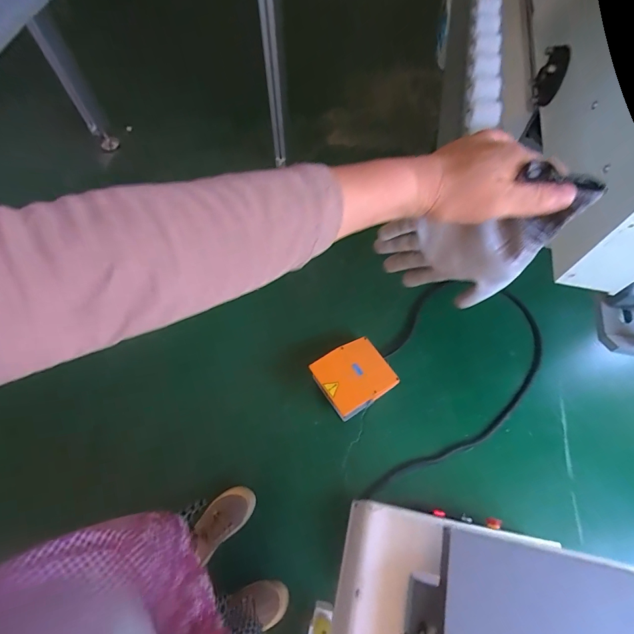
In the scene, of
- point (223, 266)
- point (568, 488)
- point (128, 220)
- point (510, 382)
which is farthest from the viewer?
point (510, 382)

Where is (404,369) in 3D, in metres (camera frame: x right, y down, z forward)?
(0.282, 0.170, 1.212)

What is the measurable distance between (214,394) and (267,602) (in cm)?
56.8

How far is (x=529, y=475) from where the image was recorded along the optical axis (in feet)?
3.575

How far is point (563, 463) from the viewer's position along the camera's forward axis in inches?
43.49

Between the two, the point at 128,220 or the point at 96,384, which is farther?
the point at 96,384

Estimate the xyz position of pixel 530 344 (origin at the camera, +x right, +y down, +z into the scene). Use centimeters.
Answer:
(71.2, 9.2, 125.7)

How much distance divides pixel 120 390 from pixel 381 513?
1.030 meters

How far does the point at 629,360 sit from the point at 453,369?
1.811ft

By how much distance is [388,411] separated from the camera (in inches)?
45.49

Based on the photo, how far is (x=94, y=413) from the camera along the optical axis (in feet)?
3.671

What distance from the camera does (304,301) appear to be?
1.103 m

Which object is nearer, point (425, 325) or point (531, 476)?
point (531, 476)

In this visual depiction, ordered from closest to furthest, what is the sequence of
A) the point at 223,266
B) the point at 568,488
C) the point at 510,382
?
the point at 223,266 < the point at 568,488 < the point at 510,382

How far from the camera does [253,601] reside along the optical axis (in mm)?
882

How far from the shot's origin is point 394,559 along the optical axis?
319mm

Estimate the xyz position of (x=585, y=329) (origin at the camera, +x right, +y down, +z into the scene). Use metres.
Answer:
(0.844, 0.041, 1.183)

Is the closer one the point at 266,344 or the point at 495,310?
the point at 266,344

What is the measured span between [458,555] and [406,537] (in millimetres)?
46

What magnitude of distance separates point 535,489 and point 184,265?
1218 millimetres

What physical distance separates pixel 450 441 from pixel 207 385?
0.760 m

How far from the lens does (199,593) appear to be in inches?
23.27

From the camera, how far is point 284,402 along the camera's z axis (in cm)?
122.4
